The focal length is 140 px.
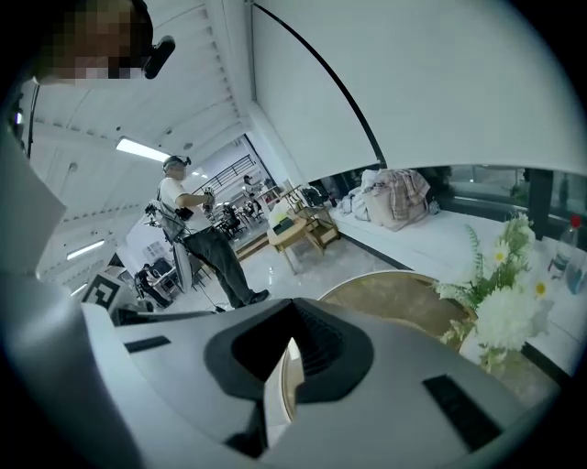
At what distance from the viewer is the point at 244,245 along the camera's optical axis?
3.522 meters

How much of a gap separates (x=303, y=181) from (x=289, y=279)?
1713 millimetres

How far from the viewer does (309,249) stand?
1.970 m

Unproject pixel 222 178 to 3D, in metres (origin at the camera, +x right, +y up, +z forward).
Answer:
(-2.397, 1.803, 4.270)

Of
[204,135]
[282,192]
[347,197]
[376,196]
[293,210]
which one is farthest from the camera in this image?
[282,192]

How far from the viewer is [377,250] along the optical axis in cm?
107.7

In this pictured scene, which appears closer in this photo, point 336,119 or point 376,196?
point 376,196

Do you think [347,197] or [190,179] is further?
[190,179]

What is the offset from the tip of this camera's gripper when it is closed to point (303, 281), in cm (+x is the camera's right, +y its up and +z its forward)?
(12.5, -51.1, 135.6)

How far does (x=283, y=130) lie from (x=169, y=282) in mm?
5302

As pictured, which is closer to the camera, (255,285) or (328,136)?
(328,136)

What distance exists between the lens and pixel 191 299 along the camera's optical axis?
267.3 centimetres

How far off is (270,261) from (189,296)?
8.466 ft

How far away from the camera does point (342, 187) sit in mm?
1612

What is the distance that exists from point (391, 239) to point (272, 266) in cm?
172.4

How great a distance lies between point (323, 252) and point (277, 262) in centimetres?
80.9

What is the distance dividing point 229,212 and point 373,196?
4.754 m

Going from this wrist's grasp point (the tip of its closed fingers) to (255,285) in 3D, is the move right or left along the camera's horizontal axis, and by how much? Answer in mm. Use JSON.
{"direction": "left", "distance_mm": 537}

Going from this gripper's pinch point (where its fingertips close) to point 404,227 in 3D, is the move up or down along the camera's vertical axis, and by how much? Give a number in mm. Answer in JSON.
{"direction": "up", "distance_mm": 71}

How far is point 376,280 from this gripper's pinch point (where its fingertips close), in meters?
0.548

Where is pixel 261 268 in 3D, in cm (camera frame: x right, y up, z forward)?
(-51.7, -64.8, 225.7)

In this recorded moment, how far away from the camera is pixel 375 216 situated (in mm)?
820

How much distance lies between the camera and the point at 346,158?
1.057 metres

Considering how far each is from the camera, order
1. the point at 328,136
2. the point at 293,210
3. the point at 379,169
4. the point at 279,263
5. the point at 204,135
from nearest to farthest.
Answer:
the point at 379,169 < the point at 328,136 < the point at 293,210 < the point at 279,263 < the point at 204,135

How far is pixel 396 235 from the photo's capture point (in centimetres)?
72.2

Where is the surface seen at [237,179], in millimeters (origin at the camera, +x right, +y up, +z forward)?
(-1885, 1762, 4361)

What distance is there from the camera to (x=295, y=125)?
4.699 feet
